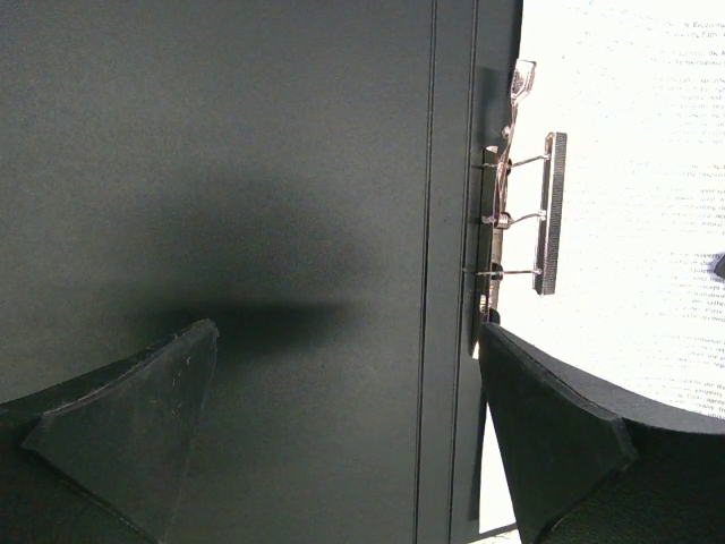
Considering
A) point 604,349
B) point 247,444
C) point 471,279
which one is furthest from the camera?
point 604,349

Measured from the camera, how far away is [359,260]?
7.29 inches

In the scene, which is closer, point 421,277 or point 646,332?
point 421,277

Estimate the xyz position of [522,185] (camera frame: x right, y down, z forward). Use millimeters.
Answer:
(71, -42, 202)

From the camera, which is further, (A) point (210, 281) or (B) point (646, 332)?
(B) point (646, 332)

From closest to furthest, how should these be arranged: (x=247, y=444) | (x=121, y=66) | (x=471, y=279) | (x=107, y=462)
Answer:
1. (x=107, y=462)
2. (x=121, y=66)
3. (x=247, y=444)
4. (x=471, y=279)

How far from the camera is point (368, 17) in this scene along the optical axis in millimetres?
170

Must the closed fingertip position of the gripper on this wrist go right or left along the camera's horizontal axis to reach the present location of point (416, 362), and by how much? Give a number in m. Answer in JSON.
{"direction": "right", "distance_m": 0.030}

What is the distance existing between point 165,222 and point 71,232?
0.030 metres

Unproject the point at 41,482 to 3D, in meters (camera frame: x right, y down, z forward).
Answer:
(-0.052, 0.033, 0.070)

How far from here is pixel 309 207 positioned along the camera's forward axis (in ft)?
0.572

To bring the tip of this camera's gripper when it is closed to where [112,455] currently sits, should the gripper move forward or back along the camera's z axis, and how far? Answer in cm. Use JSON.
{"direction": "back", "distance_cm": 6.0}

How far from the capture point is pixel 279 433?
7.33 inches

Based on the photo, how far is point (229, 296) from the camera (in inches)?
6.67

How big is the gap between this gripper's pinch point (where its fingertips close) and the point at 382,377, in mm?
58

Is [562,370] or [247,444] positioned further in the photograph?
[247,444]

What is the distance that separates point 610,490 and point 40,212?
0.567ft

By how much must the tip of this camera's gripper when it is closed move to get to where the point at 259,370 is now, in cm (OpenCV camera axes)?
(-3.6, 1.8, 3.0)

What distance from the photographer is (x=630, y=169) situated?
229mm

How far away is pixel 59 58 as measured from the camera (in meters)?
0.139

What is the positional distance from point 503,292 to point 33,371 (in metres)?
0.192

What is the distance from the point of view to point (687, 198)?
0.248 m

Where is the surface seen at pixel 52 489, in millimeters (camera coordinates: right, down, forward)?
(-52, 35, 73)

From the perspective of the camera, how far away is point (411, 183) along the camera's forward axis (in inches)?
7.39

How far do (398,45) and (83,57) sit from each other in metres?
0.112

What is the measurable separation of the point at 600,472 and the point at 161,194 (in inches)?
5.97

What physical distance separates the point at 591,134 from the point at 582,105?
0.048 feet
